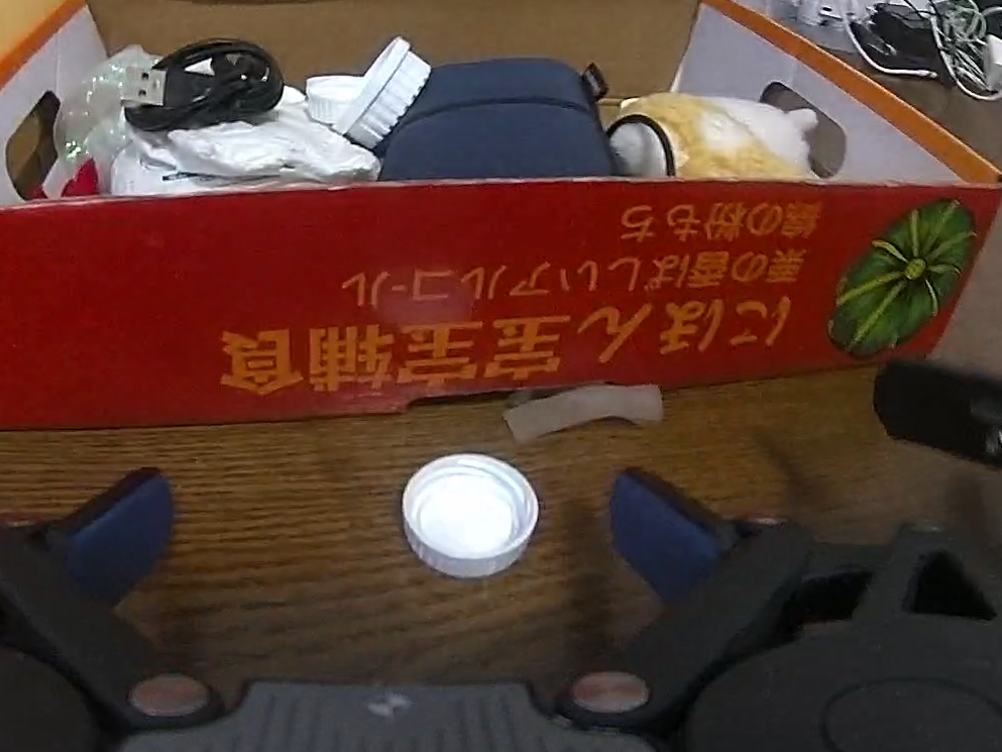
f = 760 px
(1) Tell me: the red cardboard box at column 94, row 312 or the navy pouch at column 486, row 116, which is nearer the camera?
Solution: the red cardboard box
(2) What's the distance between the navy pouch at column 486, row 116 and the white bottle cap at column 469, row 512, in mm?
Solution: 119 millimetres
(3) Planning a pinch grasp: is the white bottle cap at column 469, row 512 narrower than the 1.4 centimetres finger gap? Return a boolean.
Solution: false
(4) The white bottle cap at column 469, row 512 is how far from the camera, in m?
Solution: 0.165 metres
